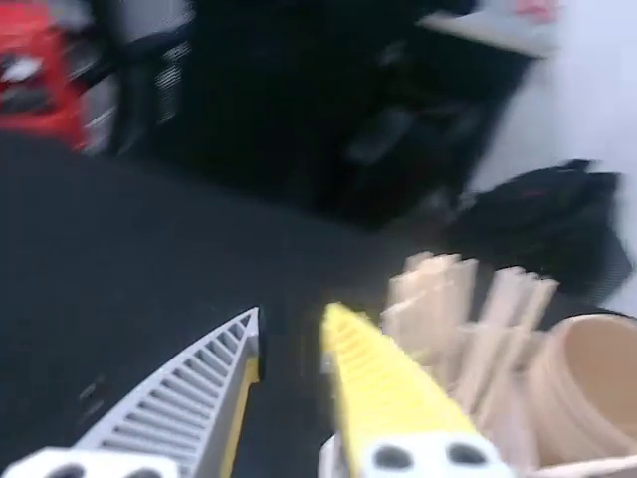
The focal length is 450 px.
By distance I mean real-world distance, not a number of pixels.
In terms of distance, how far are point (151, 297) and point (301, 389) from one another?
15.1cm

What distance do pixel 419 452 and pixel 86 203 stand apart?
18.03 inches

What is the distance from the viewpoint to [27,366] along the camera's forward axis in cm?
33.1

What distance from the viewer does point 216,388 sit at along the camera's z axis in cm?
9.1

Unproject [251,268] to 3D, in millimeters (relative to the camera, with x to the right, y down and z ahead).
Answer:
(-54, 34, 438)

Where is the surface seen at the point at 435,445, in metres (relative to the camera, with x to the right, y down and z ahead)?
(0.021, 0.035, 0.075)

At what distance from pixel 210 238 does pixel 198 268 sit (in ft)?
0.136

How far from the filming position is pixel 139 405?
0.084m

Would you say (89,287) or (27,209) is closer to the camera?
(89,287)

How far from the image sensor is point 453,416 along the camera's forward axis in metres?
0.082

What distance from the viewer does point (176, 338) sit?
0.371m

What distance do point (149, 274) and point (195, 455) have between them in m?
0.357

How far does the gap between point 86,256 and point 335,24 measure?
17.48 inches

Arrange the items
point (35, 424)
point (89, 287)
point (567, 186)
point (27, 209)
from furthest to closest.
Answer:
point (567, 186) → point (27, 209) → point (89, 287) → point (35, 424)

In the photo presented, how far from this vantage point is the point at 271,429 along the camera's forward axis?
333 millimetres

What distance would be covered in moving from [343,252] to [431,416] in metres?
0.394

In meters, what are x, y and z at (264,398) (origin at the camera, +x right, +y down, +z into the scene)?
(-0.033, 0.127, 0.348)

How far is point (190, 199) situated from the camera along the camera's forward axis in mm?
491

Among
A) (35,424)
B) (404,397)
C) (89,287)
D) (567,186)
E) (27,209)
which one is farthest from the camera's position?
(567,186)

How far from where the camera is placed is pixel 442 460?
0.072 meters

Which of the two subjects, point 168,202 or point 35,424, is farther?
point 168,202

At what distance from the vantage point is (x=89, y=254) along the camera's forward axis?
41.4 centimetres

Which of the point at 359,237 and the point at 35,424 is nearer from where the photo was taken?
the point at 35,424
